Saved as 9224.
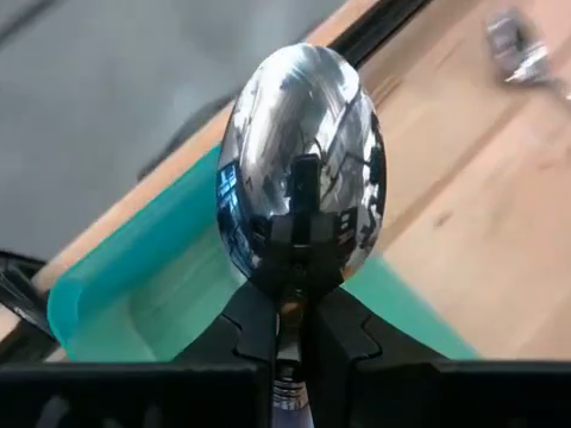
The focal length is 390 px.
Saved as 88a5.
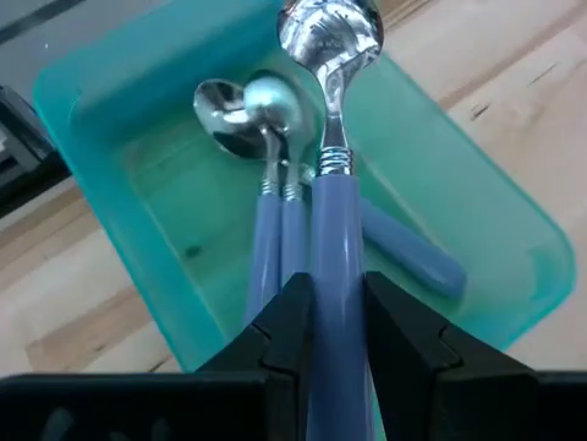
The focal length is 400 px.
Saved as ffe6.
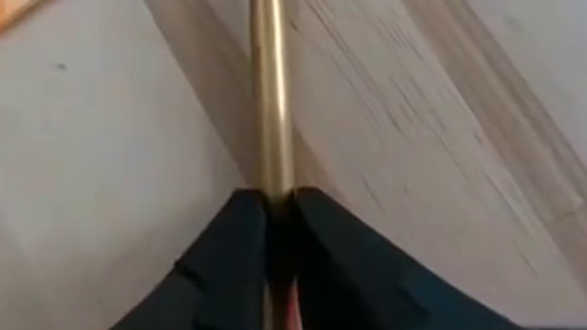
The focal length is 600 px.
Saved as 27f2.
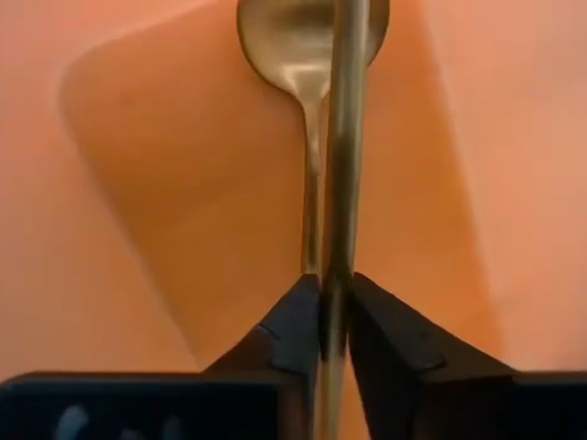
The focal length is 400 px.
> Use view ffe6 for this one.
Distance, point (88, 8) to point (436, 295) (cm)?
8.6 cm
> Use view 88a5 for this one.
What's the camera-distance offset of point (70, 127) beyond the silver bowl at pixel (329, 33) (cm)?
5.4 cm
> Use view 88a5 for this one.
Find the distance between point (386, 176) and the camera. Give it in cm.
21.3 cm
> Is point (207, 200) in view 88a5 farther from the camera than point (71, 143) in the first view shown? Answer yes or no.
no
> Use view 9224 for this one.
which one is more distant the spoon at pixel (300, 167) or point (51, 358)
point (51, 358)
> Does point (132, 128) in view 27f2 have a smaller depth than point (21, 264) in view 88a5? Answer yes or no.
yes
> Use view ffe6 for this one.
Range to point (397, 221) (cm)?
11.7 cm
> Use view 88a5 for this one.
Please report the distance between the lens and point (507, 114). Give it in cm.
22.4 cm
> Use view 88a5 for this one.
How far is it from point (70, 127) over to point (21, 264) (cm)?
8.2 cm
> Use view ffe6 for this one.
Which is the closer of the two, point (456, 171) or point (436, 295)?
point (436, 295)
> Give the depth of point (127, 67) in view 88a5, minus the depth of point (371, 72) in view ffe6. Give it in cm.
6.7 cm
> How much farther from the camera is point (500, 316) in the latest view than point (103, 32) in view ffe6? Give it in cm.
3.7 cm
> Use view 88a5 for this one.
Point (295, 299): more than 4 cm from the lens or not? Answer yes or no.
yes
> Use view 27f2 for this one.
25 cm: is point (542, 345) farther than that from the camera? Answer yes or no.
no
